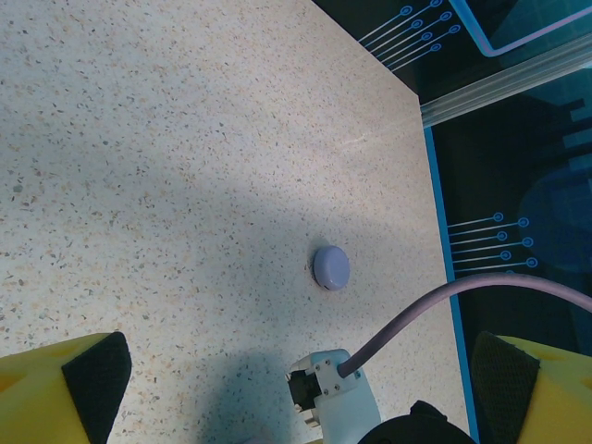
<question>Straight-line distance, the surface at <96, 125> to the surface at <32, 26>? Round it. Use a full sentence.</question>
<answer>Taking depth into account, the surface at <96, 125> and the surface at <32, 26> are 7 centimetres apart.</answer>
<question>Next, the distance between the surface at <241, 18> and the surface at <354, 329>. Round it. Use a full sentence.</question>
<answer>A string stretched from the surface at <241, 18> to the surface at <354, 329> would measure 37 centimetres.</answer>
<question>Which has the larger distance to the camera, the surface at <207, 315> or the surface at <125, 292>? Use a full sentence.</question>
<answer>Of the surface at <207, 315> and the surface at <125, 292>, the more remote from the camera is the surface at <207, 315>.</answer>
<question>How far does the surface at <96, 125> lie from the point of view of this shot? Round it. Answer in a sentence.</question>
<answer>The camera's distance to the surface at <96, 125> comes out to 25 centimetres.</answer>
<question>Is the surface at <474, 37> less than 100 centimetres out from the lens?</question>
<answer>Yes</answer>
<question>what is distance between the surface at <125, 292> and the surface at <474, 37>
Round it. Use a full sentence.</question>
<answer>Going straight from the surface at <125, 292> to the surface at <474, 37> covers 65 centimetres.</answer>
